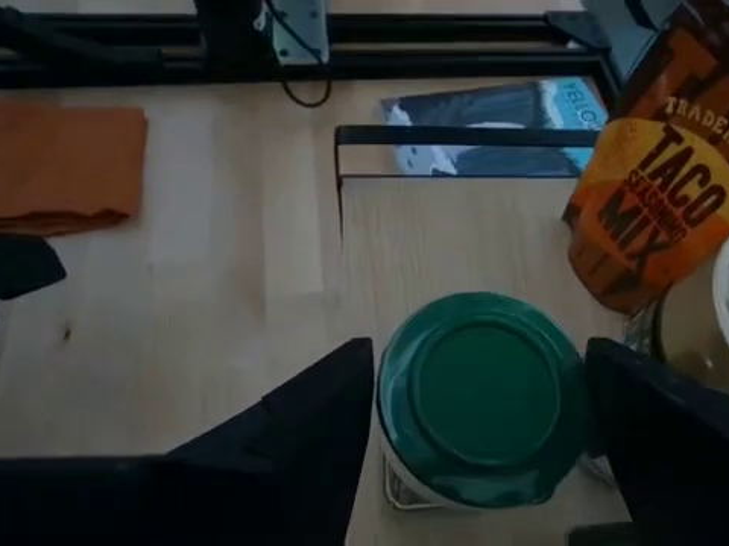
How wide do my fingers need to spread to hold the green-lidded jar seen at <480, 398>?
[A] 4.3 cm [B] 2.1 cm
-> A
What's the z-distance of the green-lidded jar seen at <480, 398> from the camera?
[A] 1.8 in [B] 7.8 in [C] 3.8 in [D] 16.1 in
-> C
